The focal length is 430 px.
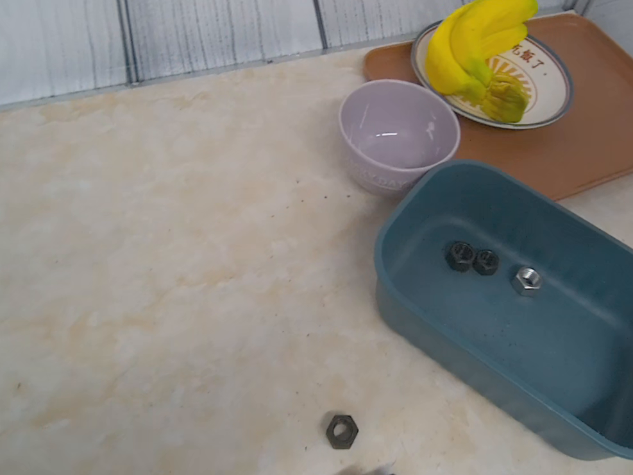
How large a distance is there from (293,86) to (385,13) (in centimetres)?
17.3

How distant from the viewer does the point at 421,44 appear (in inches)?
20.74

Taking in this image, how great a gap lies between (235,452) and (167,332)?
101mm

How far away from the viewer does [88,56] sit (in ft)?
1.601

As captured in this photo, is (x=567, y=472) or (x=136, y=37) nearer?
(x=567, y=472)

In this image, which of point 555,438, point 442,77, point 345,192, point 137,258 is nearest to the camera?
point 555,438

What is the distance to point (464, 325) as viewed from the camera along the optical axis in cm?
35.0

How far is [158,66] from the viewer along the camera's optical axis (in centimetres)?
51.8

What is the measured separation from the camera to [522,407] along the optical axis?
28.0 cm

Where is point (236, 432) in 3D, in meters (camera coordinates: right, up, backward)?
(-0.054, -0.129, -0.296)

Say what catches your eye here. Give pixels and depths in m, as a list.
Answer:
- teal box [590,342]: 0.349 m

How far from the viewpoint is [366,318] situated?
352 millimetres

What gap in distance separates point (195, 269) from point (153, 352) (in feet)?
0.238

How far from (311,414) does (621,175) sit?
1.400ft

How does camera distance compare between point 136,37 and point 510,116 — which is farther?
point 136,37

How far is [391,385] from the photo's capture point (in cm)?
32.1

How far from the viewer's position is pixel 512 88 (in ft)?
1.436

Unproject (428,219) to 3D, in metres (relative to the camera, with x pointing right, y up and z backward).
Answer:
(0.108, 0.014, -0.402)
